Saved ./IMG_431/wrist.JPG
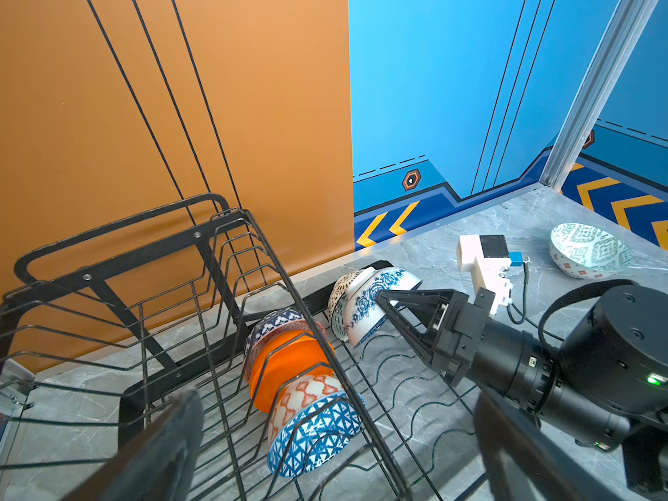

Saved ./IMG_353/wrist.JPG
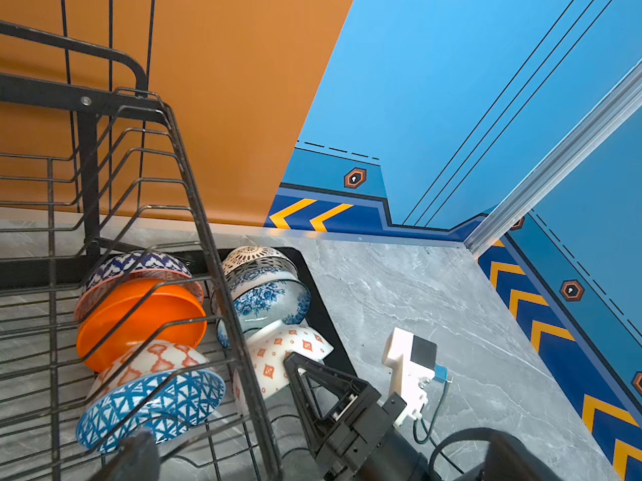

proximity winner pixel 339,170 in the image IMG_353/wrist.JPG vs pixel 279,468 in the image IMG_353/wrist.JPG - pixel 279,468 in the image IMG_353/wrist.JPG
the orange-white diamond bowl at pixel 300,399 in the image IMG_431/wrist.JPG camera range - 29 centimetres
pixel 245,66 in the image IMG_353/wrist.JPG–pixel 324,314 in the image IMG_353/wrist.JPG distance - 30 centimetres
